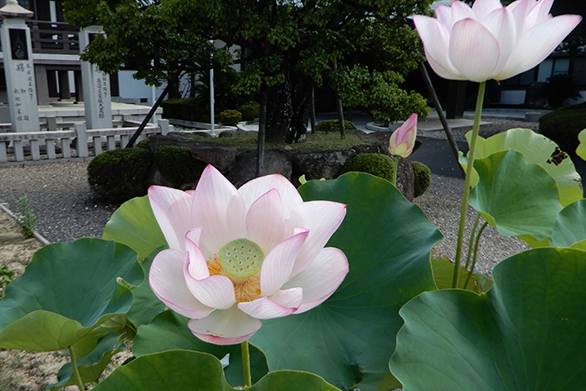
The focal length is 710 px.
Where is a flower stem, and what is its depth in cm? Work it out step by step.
Position in the image: (466, 183)
Endpoints: (454, 286), (482, 82)
Apparent span = sqrt((482 - 454)^2 + (286 - 82)^2) = 206 px
Actual span: about 28.2 cm
Distance from the camera = focal length * actual span / apparent span = 710 * 28.2 / 206 = 97.2 cm
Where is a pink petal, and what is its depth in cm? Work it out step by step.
Position in the image: (217, 211)
Endpoints: (211, 165), (217, 251)
Apparent span = sqrt((217 - 211)^2 + (251 - 165)^2) = 86 px
Actual span: about 10.0 cm
Distance from the camera = focal length * actual span / apparent span = 710 * 10.0 / 86 = 82.6 cm
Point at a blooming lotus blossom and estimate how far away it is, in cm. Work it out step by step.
Position in the image: (242, 254)
Endpoints: (154, 259), (340, 251)
Apparent span = sqrt((340 - 154)^2 + (259 - 251)^2) = 186 px
Actual span: about 20.9 cm
Distance from the camera = focal length * actual span / apparent span = 710 * 20.9 / 186 = 79.8 cm
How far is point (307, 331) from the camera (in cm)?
96.0
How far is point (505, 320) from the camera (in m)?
0.853
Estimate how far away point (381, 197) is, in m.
1.034
